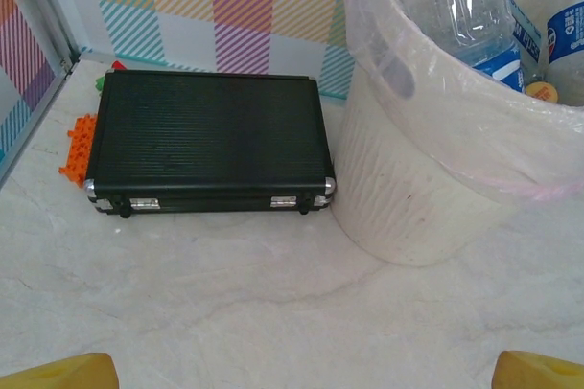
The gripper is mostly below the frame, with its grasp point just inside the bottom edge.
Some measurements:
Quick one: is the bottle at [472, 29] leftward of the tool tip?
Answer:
no
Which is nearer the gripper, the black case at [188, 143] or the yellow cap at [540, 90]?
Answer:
the yellow cap
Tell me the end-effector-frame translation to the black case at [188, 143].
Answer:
left by 14.2 cm / down by 3.6 cm / forward by 40.6 cm
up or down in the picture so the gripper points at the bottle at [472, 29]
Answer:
up
